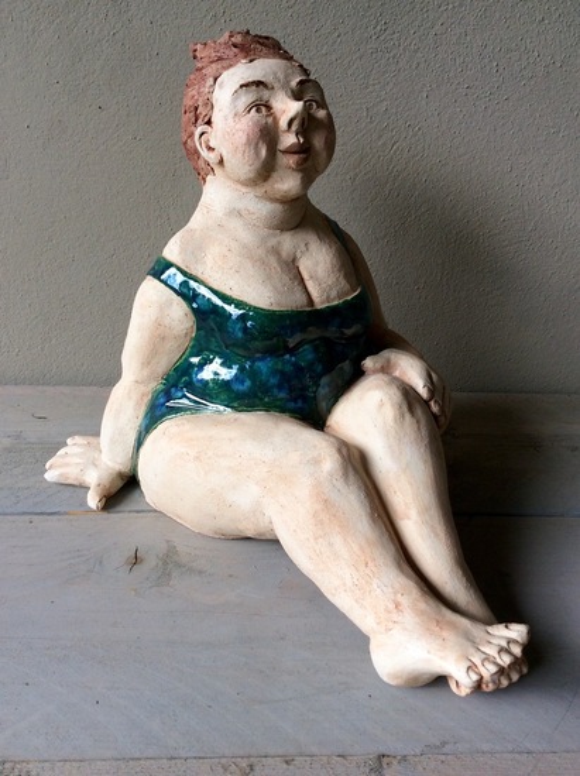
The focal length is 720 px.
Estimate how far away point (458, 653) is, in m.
0.38
